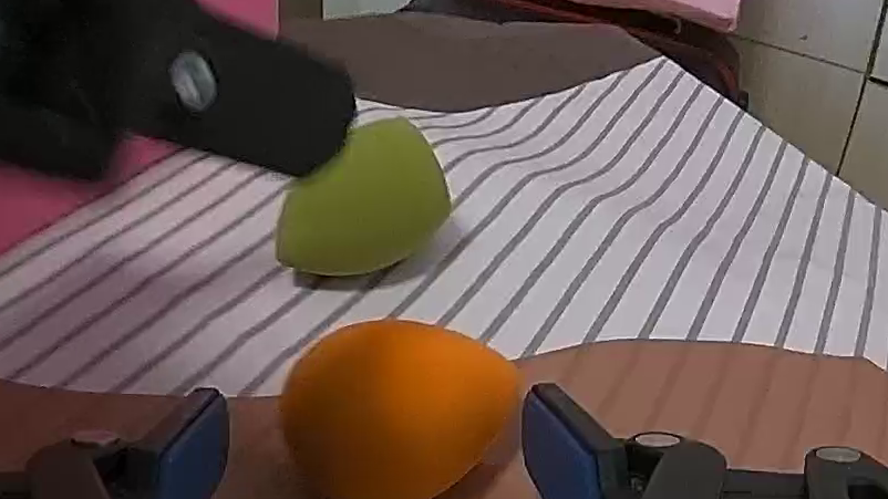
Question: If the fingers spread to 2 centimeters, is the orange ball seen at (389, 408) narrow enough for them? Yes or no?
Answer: no

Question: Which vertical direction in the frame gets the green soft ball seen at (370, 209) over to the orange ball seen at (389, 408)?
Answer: down

